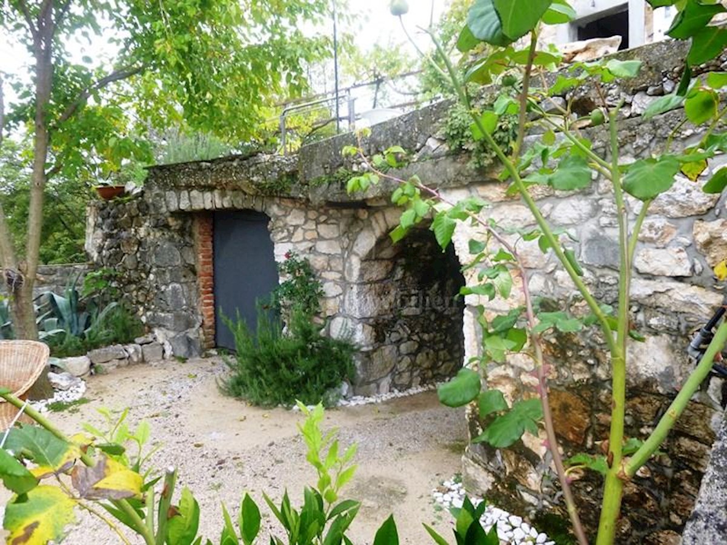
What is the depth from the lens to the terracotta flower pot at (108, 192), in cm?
588.3
